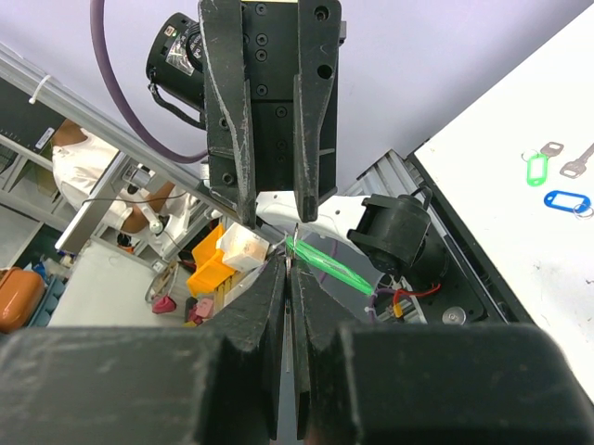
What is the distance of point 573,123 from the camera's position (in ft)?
1.525

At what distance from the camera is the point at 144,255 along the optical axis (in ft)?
9.006

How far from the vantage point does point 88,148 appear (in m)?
1.371

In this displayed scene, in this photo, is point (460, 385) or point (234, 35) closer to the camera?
point (460, 385)

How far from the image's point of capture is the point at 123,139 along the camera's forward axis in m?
0.618

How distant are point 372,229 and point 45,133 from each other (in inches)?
26.64

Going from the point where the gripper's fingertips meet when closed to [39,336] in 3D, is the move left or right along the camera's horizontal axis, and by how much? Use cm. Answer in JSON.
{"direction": "left", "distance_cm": 2.1}

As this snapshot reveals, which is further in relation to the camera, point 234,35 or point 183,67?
point 183,67

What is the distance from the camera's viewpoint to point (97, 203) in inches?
31.49

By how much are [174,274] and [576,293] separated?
8.113ft

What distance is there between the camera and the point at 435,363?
1.26 inches

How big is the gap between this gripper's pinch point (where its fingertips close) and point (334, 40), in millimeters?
115

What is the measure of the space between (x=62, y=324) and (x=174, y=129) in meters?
1.983

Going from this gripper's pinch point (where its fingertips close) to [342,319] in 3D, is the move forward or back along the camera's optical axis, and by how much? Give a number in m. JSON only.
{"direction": "back", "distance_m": 0.063}

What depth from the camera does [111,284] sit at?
97.70 inches

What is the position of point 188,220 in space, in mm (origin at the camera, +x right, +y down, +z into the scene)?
(-388, -4, 1336)

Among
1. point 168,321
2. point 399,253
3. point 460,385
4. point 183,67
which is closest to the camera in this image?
point 460,385

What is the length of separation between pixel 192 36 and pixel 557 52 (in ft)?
1.851

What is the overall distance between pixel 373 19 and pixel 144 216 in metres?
1.094

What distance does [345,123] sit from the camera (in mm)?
676

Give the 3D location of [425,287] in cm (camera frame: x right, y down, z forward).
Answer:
(17.4, 8.9, 48.6)

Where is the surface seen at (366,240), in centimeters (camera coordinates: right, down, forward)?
(8.2, 2.2, 42.3)

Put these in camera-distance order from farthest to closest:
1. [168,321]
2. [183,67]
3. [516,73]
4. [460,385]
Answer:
[168,321] → [516,73] → [183,67] → [460,385]

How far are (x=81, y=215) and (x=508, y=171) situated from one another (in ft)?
2.591

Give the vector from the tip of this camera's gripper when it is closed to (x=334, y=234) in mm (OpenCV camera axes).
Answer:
(53, -2, 319)

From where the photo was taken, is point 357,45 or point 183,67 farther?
point 357,45

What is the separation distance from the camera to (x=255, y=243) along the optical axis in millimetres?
837
